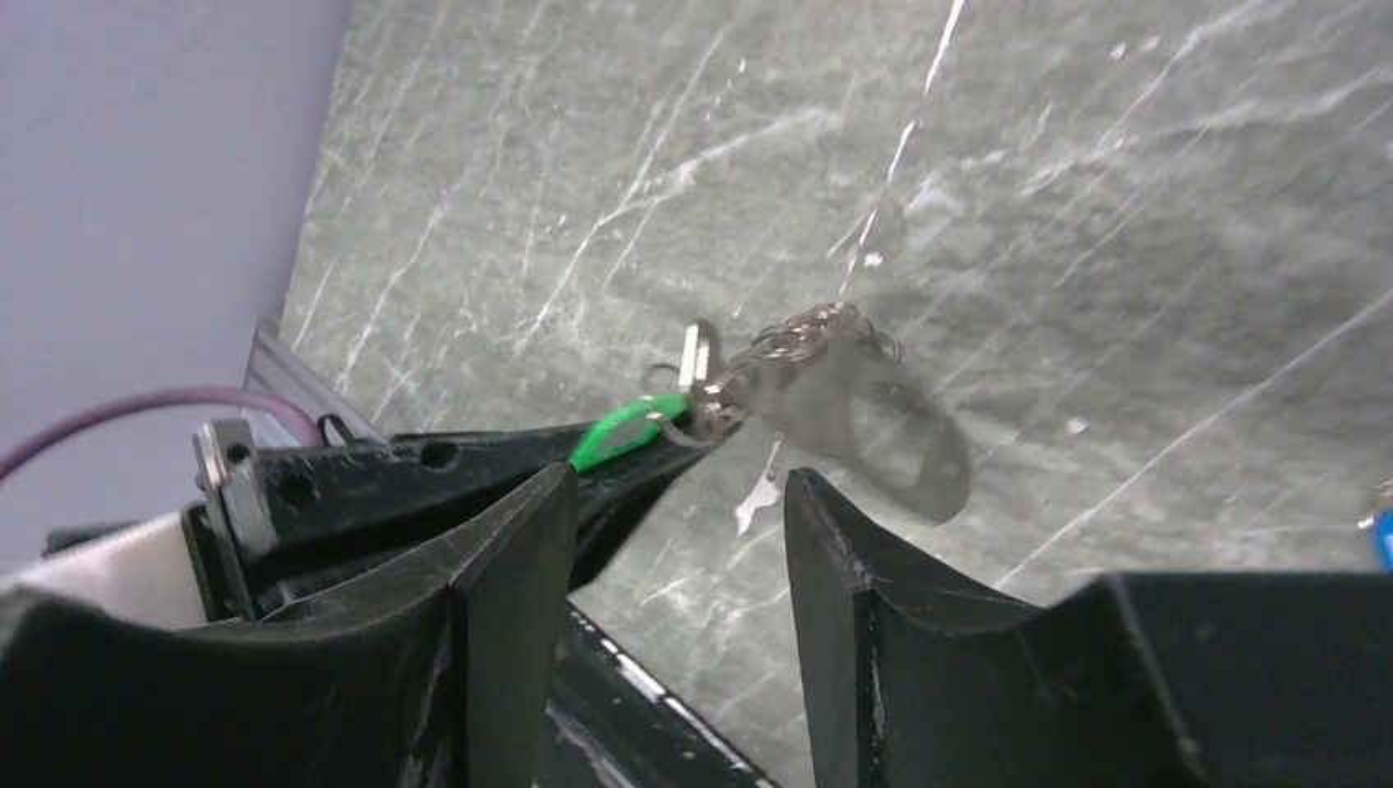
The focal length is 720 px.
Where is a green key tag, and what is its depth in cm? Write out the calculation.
Position in the image: (626, 430)
Endpoints: (572, 453), (686, 402)
Apparent span = √((686 - 572)² + (453 - 402)²) = 125 px
True span ≈ 3.2 cm
Depth = focal length × true span / apparent span = 720 × 3.2 / 125 = 18.4 cm
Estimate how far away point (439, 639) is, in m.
0.073
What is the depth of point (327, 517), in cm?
15.8
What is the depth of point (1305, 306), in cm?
24.0
